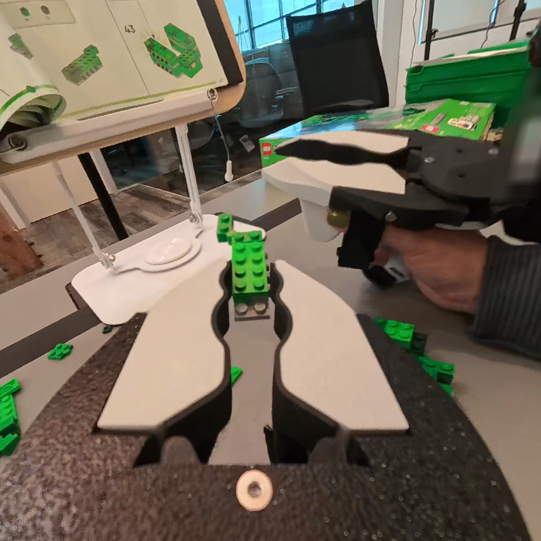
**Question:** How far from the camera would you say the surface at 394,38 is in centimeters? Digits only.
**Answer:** 375.3

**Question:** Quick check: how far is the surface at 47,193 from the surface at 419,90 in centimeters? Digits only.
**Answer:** 359.7

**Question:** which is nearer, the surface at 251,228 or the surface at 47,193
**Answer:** surface at 251,228

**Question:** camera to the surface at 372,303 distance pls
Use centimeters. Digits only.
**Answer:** 25.9

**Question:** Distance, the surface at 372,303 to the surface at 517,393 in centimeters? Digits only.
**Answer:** 10.7

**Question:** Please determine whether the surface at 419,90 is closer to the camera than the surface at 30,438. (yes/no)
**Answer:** no

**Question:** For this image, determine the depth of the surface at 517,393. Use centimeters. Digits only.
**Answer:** 17.9

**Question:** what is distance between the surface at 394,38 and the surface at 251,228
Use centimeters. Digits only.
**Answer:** 450.4

